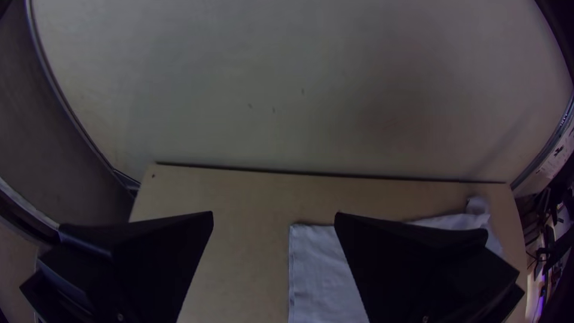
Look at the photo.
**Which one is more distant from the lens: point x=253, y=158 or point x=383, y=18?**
point x=253, y=158

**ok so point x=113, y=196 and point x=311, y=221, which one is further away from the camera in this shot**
point x=113, y=196

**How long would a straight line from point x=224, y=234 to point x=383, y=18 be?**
37.7 cm

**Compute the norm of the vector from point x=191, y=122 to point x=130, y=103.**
12.0 cm

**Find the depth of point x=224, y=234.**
31.1 cm

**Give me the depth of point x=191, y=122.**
31.4 cm

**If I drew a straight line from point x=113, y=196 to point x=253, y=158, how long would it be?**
44.3 cm

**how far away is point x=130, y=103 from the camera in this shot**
27.5 cm

